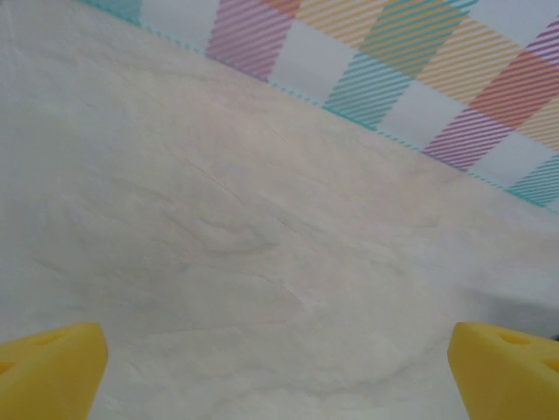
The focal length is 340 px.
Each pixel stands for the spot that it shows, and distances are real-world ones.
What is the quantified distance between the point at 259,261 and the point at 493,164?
447 millimetres

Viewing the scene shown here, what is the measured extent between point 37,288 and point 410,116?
0.474 metres

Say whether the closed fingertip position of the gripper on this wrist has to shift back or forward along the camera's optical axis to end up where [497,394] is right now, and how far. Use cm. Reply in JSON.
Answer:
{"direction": "back", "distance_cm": 1.8}

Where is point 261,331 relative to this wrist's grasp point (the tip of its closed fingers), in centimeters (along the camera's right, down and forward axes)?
(-1.0, 5.5, 16.4)

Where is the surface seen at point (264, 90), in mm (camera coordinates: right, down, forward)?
(-13, -153, 435)

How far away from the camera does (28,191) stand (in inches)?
9.72

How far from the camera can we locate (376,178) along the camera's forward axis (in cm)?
42.4

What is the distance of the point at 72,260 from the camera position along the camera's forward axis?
0.232 meters

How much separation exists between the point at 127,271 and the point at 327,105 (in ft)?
1.168

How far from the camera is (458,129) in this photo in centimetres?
49.5

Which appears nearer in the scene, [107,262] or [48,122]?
[107,262]

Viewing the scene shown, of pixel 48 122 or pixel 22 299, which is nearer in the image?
pixel 22 299

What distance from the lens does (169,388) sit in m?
0.212

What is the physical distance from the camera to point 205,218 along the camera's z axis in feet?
0.965

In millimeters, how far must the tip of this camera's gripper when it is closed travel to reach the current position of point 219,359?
160

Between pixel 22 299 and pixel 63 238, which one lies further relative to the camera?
pixel 63 238

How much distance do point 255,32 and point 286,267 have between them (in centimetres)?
29.5

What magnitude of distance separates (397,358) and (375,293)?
0.058 metres

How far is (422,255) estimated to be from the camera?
1.235 ft

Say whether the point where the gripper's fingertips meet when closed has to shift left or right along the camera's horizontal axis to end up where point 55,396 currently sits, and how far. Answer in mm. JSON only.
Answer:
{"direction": "left", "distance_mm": 49}

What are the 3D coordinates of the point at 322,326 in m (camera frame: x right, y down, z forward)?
(0.039, 0.094, 0.279)

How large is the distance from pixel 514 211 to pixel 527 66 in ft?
0.692

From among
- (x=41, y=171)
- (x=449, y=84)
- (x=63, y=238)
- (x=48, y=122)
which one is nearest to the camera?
(x=63, y=238)

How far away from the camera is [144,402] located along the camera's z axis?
0.203 metres

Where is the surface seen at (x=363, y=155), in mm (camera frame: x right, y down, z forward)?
(115, -72, 442)

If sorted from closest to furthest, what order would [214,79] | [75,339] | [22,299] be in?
[75,339] < [22,299] < [214,79]

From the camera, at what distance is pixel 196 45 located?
43.7 centimetres
